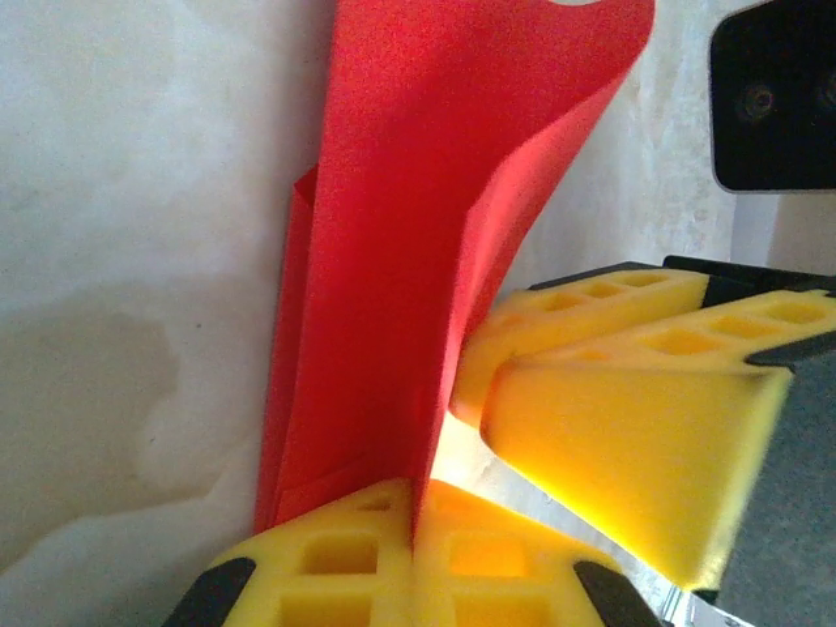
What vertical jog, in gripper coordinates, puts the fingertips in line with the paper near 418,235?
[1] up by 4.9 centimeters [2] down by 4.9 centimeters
[1]
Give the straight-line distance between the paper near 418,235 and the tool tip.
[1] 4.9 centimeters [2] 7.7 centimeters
[1]
